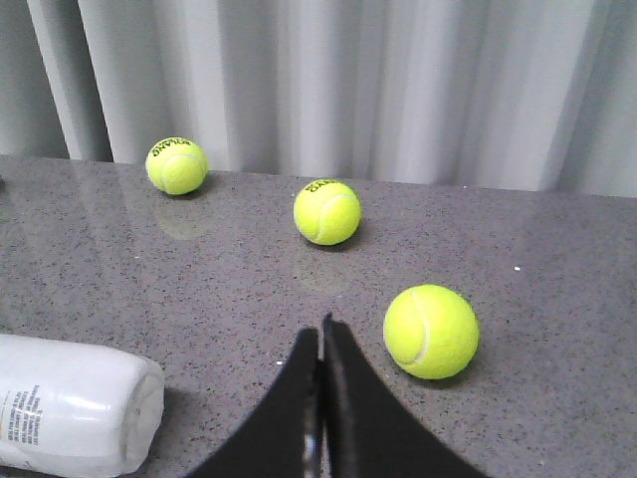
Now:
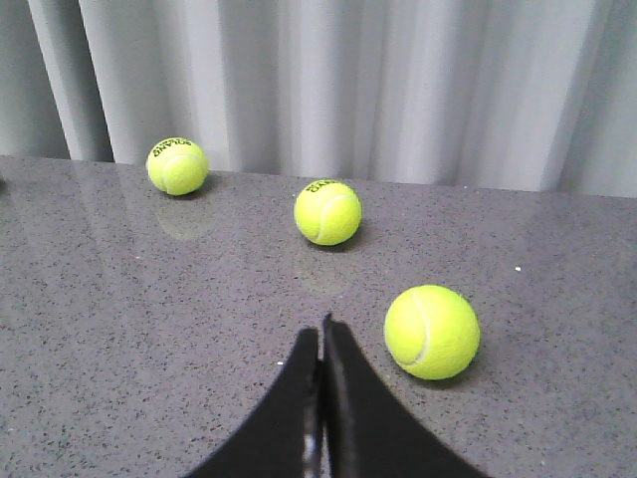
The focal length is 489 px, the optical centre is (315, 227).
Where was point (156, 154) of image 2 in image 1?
[155, 154]
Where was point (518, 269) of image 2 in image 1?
[517, 269]
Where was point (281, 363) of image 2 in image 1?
[280, 363]
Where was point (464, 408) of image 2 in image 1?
[463, 408]
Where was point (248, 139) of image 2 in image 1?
[247, 139]
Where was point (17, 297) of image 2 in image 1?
[16, 296]
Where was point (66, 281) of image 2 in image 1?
[65, 280]
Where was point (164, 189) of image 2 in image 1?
[163, 189]
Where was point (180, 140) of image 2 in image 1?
[179, 140]
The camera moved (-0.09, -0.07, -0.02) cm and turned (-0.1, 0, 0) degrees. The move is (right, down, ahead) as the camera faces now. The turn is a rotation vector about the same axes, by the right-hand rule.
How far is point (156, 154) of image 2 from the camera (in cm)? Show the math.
Same point in image 1: (155, 154)
Lens distortion: small
Corrected for the turn = (155, 154) rotated by (0.1, 0, 0) degrees = (155, 153)
Shift in x = 155 - 156 = -1 px, too small to triangulate
Depth by eye ≈ 55.4 cm
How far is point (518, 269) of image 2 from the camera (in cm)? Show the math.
Same point in image 1: (517, 269)
Lens distortion: small
Corrected for the turn = (517, 269) rotated by (0.1, 0, 0) degrees = (517, 268)
Shift in x = 517 - 518 = -1 px, too small to triangulate
Depth by eye ≈ 47.9 cm
